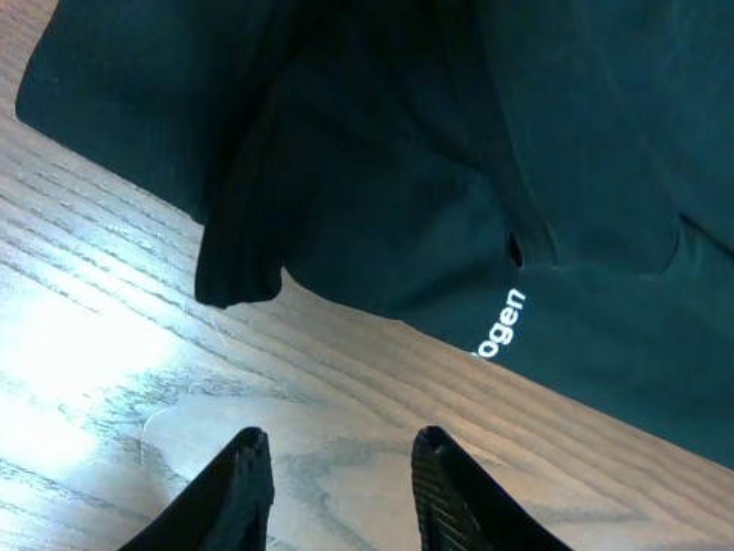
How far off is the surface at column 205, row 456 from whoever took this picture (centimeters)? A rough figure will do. roughly 21 centimeters
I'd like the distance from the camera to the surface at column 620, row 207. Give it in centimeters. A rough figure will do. roughly 23 centimeters
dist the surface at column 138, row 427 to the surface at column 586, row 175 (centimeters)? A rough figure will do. roughly 22 centimeters
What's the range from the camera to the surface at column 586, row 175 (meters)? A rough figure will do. roughly 0.22 meters
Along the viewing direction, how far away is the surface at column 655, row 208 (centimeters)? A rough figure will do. roughly 24 centimeters
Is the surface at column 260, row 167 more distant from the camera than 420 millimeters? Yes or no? no
